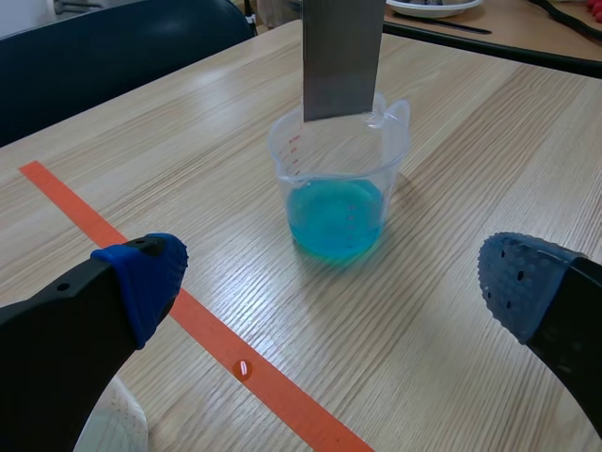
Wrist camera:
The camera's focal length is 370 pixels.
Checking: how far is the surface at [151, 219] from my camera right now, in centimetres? 32.4 centimetres
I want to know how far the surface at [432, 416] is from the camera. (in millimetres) 201 millimetres
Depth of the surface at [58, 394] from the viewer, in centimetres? 6.8 centimetres
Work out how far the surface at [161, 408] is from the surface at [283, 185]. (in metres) 0.151 metres
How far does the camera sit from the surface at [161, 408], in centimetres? 21.2 centimetres
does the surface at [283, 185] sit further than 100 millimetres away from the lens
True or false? True
